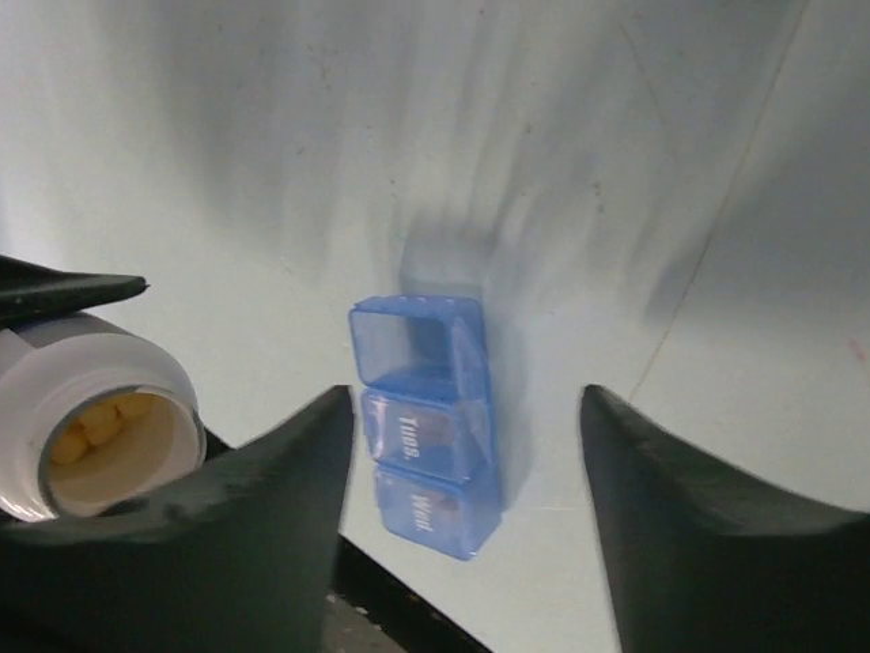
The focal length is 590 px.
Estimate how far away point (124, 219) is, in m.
0.276
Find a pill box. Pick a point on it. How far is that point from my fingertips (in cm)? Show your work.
Where the fingertips would meet: at (467, 396), depth ≈ 14.9 cm
Pill box: at (442, 513), depth ≈ 19.1 cm
Ahead = object depth - fingertip depth = 19.1 - 14.9 = 4.2 cm
Right of the fingertips ≈ -0.8 cm
Down from the fingertips ≈ 4.3 cm
Distance = √(ahead² + right² + down²) = √(4.2² + (-0.8)² + 4.3²) = 6.1 cm
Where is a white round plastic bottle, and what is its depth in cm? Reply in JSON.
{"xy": [42, 374], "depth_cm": 13.3}
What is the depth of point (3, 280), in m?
0.182
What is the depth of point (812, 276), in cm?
13.2
